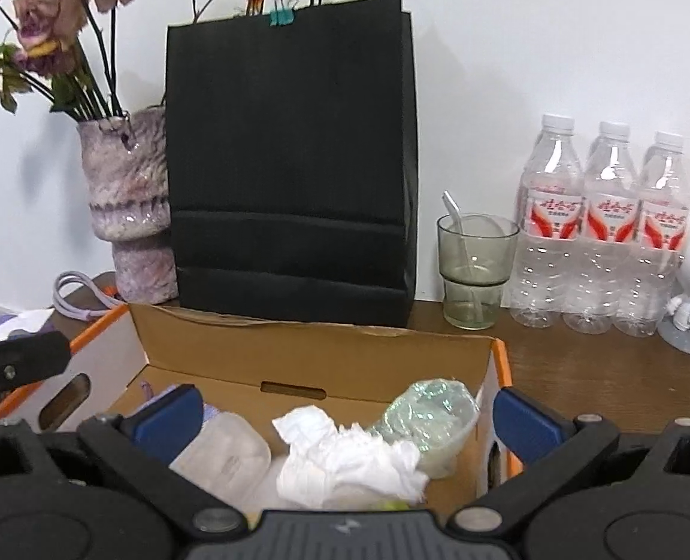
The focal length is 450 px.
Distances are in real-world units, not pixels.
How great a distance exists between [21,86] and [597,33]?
25.59 inches

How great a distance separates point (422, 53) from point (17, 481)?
1.586ft

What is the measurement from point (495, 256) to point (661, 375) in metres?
0.22

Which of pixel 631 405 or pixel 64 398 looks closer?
pixel 64 398

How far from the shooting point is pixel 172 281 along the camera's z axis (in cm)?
54.1

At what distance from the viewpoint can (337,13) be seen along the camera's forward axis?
33.8 cm

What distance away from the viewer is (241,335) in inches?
14.37

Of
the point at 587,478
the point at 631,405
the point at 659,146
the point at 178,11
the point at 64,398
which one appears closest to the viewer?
the point at 587,478

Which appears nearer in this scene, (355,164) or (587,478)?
(587,478)

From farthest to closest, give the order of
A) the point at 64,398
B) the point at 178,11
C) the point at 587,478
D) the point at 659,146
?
the point at 178,11, the point at 659,146, the point at 64,398, the point at 587,478

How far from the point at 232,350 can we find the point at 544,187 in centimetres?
33.2

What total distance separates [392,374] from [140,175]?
1.162ft

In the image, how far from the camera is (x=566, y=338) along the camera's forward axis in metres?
0.44

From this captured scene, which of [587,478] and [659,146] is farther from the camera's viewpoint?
[659,146]

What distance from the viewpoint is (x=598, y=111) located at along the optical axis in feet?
1.29

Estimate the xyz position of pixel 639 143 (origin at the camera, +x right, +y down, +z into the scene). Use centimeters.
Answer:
(32.0, -14.9, 39.1)

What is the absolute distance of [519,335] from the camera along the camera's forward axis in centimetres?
45.1

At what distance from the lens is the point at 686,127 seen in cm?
36.4

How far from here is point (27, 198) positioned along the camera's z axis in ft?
2.26

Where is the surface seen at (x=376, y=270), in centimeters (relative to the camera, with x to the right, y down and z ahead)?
(2.9, -0.9, 41.4)

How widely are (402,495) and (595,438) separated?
0.408ft

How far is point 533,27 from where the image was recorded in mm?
379

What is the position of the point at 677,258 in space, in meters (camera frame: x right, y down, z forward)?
(0.356, -0.025, 0.381)
